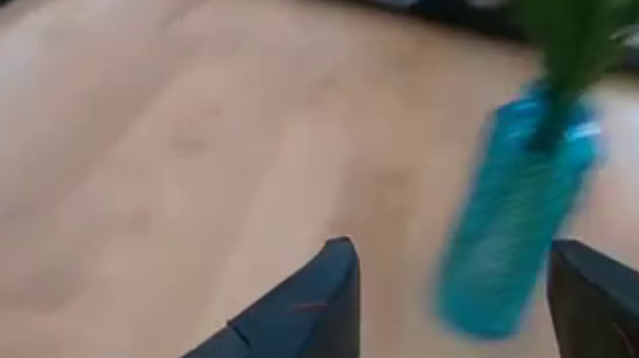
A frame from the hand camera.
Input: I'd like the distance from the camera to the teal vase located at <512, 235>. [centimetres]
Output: ~31.9 cm
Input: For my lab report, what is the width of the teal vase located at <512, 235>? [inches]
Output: ~1.9 in
